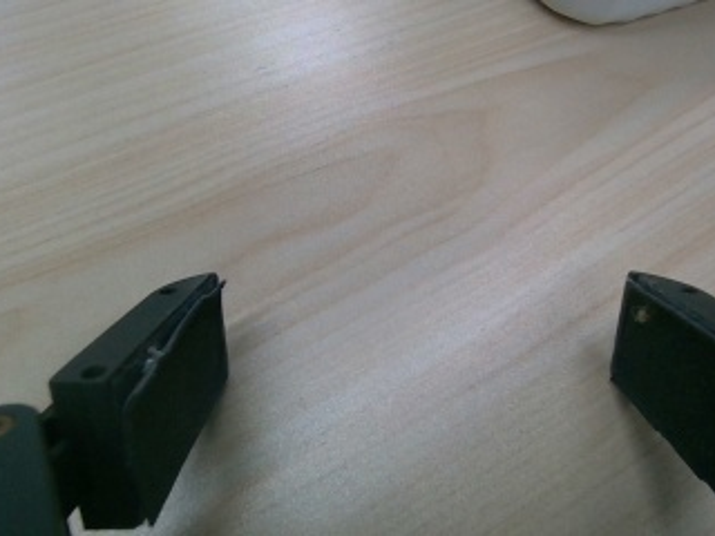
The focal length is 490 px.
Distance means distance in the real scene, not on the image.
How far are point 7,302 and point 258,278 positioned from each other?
0.056m

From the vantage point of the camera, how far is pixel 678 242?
0.116 meters

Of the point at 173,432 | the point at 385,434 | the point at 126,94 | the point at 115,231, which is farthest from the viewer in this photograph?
the point at 126,94

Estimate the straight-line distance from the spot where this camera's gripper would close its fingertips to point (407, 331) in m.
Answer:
0.010

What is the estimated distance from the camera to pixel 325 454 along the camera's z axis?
3.70 inches

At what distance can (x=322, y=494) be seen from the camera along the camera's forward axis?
91mm

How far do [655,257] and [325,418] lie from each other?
0.086 metres

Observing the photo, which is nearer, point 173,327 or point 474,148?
point 173,327

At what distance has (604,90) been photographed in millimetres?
140

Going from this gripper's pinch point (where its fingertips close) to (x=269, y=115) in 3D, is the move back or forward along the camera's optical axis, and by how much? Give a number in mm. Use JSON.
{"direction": "forward", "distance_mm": 24}

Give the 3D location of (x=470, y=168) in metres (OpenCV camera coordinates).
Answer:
(0.030, -0.026, 0.127)

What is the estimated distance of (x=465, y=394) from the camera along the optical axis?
0.325 feet

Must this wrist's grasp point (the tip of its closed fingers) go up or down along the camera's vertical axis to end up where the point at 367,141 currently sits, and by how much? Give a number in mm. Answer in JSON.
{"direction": "up", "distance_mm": 42}

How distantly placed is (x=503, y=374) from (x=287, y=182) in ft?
0.231

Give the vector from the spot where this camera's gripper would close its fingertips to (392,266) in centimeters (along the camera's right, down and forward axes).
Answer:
(-0.5, -0.8, 0.0)

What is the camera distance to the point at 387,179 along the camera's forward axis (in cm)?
12.6

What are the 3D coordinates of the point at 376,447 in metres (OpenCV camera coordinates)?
(0.004, 0.035, 0.094)

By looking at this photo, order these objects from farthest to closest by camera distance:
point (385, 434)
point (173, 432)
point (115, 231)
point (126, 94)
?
point (126, 94)
point (115, 231)
point (385, 434)
point (173, 432)

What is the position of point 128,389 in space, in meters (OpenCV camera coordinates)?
(-0.029, 0.015, 0.061)

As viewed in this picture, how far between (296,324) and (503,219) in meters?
0.057

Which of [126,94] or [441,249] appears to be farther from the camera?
[126,94]

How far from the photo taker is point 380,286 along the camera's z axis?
0.364ft

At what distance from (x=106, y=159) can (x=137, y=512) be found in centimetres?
9.9

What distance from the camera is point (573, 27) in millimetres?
154

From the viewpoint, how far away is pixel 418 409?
0.321ft

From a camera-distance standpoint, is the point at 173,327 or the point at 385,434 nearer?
the point at 173,327

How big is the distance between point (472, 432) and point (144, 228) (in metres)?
0.089
